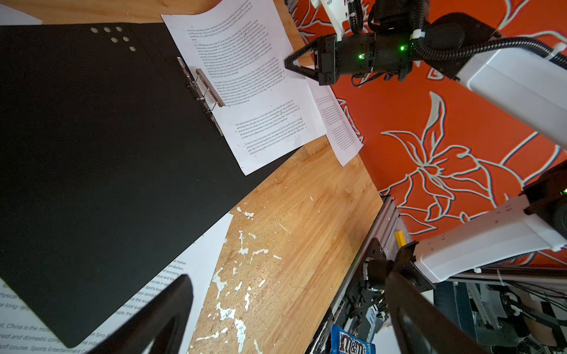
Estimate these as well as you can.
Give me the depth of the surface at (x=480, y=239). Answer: About 12.2 in from the camera.
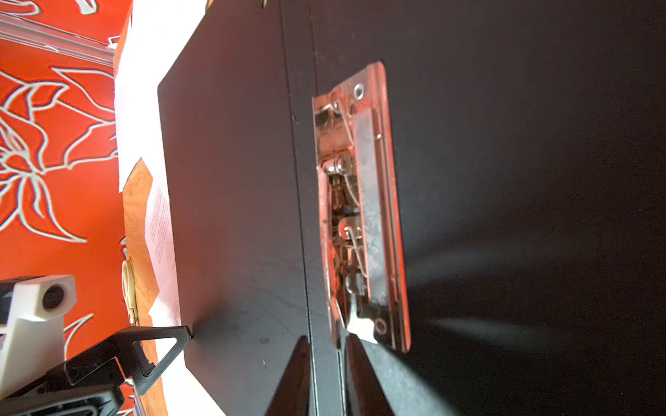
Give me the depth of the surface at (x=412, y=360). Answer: About 3.5 in from the camera.
